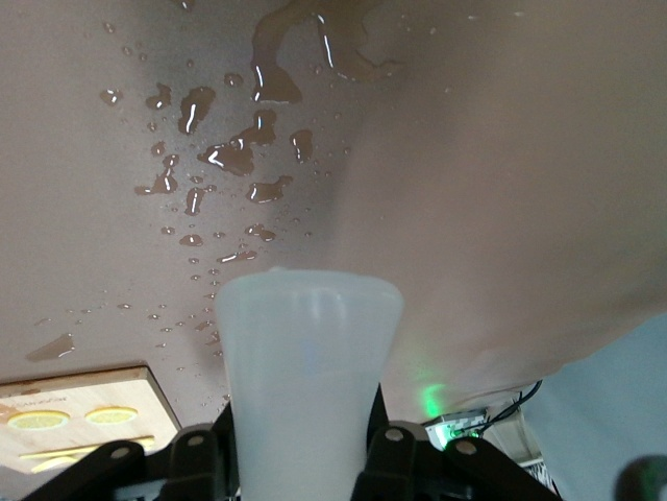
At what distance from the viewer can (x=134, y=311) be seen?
0.360 meters

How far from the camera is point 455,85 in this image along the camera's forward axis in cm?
23.6

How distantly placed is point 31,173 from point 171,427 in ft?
1.633

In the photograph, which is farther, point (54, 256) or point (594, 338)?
point (594, 338)

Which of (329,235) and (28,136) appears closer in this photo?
(28,136)

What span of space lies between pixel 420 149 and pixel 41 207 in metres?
0.243

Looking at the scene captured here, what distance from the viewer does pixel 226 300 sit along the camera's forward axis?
0.130 metres

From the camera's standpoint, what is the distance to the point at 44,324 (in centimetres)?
34.7

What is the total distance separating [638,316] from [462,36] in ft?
2.386

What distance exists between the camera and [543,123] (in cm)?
27.7

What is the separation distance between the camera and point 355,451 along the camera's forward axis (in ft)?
0.371

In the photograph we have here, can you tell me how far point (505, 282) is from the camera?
479 mm

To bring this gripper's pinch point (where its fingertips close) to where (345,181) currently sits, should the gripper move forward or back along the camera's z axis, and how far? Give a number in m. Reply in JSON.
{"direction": "forward", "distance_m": 0.118}

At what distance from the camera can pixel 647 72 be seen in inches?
10.19

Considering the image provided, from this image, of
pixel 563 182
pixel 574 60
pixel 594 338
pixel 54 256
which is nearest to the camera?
pixel 574 60

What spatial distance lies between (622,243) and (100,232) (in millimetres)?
526

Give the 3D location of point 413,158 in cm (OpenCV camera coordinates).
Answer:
(5.3, -6.5, 27.8)

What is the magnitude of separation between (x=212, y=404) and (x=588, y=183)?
572 millimetres

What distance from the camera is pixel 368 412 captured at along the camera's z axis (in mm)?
123

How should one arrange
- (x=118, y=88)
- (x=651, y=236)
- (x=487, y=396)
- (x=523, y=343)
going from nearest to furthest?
(x=118, y=88) → (x=651, y=236) → (x=523, y=343) → (x=487, y=396)

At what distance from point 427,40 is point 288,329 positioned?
0.568ft

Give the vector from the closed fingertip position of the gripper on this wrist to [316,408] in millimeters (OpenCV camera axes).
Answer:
(5, -17, -53)

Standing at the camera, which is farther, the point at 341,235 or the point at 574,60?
the point at 341,235

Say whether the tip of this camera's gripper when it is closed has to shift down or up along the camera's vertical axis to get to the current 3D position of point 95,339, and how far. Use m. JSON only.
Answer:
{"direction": "down", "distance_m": 0.024}

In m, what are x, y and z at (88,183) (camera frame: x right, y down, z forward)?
(-0.147, -0.041, 0.237)

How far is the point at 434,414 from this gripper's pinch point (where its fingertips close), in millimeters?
1015

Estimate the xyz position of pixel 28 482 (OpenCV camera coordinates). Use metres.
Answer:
(-0.580, 0.435, 0.757)
